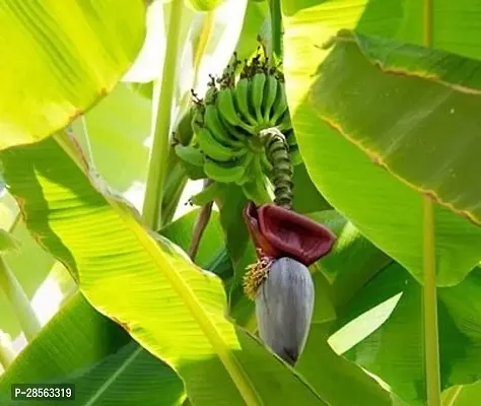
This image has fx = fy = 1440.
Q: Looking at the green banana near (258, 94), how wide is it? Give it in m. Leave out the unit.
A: 0.03
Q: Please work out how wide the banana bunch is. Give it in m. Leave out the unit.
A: 0.24
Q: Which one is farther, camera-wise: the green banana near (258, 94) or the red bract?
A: green banana
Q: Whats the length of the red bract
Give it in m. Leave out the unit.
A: 0.18
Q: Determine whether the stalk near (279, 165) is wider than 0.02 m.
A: yes
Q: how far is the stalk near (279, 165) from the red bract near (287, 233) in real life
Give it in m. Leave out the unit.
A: 0.16
